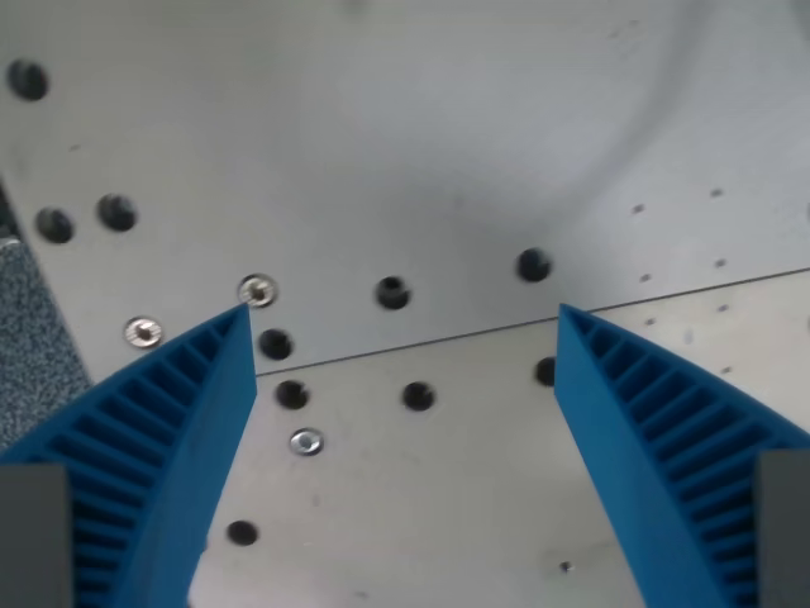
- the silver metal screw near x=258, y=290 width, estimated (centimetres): 1.9
